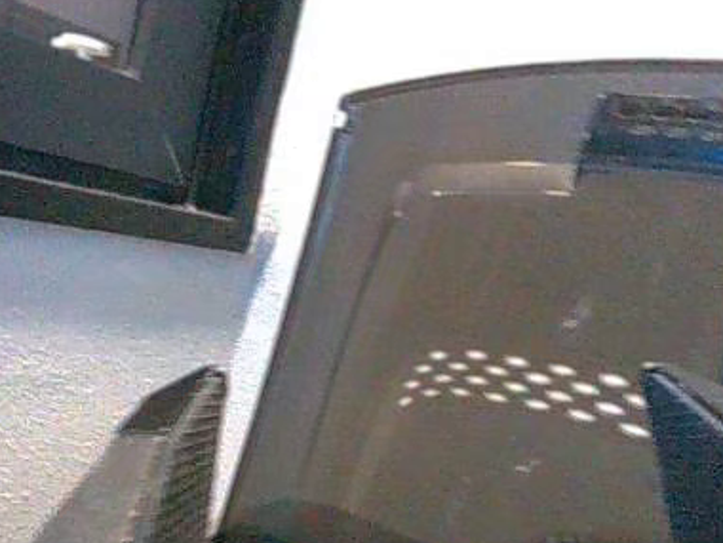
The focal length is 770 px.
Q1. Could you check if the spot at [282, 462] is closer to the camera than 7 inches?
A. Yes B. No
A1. B.

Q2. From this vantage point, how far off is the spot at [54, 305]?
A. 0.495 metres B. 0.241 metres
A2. A.

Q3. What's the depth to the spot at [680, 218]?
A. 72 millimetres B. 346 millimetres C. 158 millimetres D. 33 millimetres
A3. B.

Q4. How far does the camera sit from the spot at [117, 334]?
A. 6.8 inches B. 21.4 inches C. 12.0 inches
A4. B.

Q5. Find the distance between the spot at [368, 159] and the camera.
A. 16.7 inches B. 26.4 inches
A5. A.

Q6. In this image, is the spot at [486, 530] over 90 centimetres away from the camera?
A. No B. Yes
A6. A.

